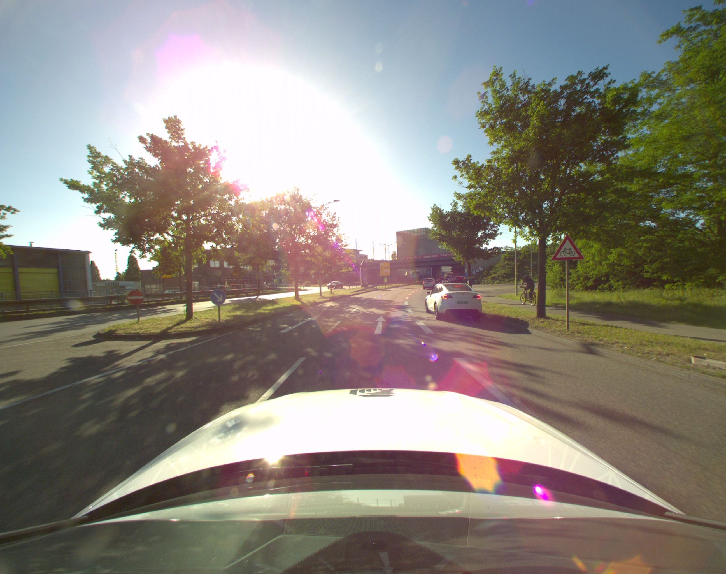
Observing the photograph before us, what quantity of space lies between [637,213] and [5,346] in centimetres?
3038

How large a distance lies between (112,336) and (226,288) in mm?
27700

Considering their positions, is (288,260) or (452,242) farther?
(288,260)

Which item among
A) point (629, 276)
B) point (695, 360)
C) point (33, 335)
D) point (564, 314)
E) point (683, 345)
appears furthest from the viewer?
point (629, 276)

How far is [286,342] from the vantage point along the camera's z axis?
24.5ft

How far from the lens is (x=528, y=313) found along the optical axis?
12031 mm

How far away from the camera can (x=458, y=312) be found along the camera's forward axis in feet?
35.2

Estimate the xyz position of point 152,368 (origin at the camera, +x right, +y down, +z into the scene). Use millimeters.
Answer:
(-4089, 1549, 5153)

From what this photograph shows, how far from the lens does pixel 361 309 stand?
55.9 feet

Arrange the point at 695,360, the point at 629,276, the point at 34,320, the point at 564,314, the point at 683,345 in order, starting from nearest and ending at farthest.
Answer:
the point at 695,360
the point at 683,345
the point at 564,314
the point at 34,320
the point at 629,276

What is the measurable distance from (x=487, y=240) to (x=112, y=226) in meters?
21.4

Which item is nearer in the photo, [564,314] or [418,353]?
[418,353]

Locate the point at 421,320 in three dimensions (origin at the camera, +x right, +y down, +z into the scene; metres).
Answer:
(2.35, 1.51, 11.82)

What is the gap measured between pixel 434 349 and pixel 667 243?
59.1 ft

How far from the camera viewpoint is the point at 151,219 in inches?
342

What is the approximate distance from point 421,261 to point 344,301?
2292 inches

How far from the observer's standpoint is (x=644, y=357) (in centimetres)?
518

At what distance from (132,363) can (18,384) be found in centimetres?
141

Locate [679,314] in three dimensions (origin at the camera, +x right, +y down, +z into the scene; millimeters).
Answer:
(10617, 969, 9255)

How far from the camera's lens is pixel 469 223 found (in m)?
17.8

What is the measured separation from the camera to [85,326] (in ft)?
35.8

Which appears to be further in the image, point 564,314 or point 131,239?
point 564,314

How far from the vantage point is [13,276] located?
2379 cm
